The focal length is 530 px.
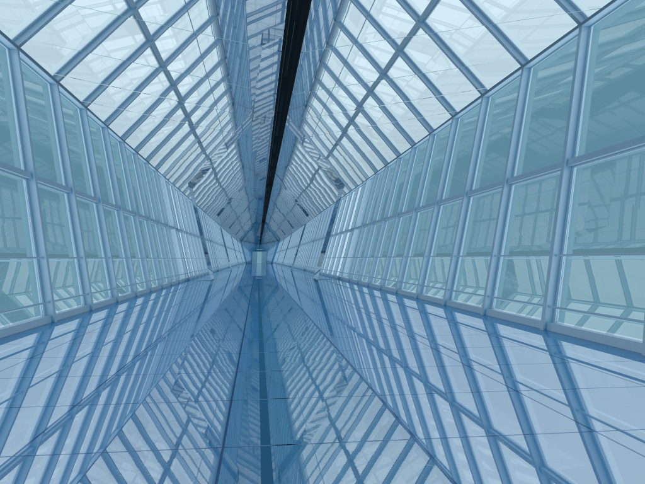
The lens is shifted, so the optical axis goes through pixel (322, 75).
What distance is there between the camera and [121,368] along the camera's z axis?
183 inches

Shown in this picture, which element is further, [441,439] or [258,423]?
[258,423]

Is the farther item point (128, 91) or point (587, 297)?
point (587, 297)

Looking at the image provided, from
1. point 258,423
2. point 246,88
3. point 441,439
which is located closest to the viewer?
point 441,439

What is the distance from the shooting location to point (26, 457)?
8.46 feet

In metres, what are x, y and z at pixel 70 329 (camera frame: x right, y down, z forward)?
(-3.45, 3.48, 7.32)

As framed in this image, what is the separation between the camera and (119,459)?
2.55m

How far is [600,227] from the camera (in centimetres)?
3657

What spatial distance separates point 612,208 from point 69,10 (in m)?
40.2

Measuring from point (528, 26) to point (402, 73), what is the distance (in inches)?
86.3

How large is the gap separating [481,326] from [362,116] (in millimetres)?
5409

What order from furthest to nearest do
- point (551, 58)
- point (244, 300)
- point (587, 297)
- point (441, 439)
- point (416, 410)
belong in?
point (551, 58) > point (587, 297) > point (244, 300) > point (416, 410) > point (441, 439)

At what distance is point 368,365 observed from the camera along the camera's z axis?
4743 mm

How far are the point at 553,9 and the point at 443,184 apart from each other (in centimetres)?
705

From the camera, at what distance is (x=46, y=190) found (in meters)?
26.7

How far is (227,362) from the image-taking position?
4947 mm

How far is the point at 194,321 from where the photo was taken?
8219mm

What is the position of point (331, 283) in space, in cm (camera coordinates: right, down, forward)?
(32, 778, 1994)

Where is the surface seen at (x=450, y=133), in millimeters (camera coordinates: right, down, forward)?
(3381, 1534, 14065)

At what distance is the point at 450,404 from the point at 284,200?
24181 millimetres

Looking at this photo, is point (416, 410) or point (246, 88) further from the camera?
point (246, 88)

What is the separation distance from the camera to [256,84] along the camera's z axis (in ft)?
28.9

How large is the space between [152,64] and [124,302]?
20.0 ft
